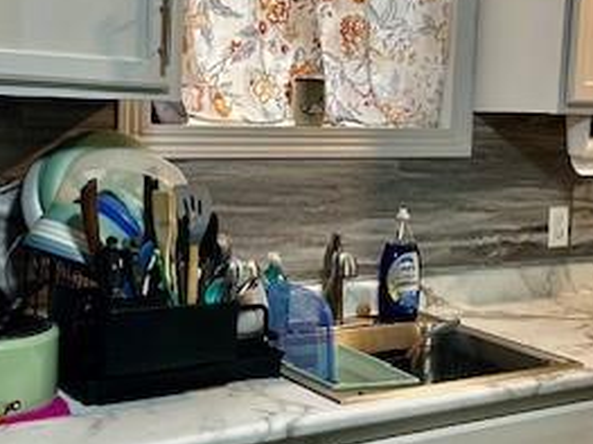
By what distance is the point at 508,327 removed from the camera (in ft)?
7.90

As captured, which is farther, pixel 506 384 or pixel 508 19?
pixel 508 19

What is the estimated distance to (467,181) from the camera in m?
2.67

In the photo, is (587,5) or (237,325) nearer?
(237,325)

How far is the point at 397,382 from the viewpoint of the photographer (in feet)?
6.75

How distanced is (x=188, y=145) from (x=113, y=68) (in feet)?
1.53

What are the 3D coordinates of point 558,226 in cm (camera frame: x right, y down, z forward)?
(74, 1, 284)

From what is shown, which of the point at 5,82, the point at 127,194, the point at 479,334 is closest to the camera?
the point at 5,82

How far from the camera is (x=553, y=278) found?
9.22 feet

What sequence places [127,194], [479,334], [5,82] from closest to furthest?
[5,82] → [127,194] → [479,334]

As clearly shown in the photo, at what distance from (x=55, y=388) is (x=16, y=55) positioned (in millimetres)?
562

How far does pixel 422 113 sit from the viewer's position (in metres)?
2.61

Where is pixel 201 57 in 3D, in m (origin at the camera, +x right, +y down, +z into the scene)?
(-0.21, -0.37, 2.27)

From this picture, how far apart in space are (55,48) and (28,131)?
35 cm

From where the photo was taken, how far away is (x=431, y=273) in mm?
2608

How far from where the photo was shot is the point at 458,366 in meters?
2.38

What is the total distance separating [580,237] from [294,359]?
118 centimetres

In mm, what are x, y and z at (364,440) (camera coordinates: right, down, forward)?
(120, 386, 1797)

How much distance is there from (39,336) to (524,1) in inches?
58.1

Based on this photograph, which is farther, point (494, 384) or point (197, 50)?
point (197, 50)

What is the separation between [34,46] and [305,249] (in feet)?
3.07

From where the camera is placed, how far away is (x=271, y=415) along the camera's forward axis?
5.50ft

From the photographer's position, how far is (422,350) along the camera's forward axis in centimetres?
240
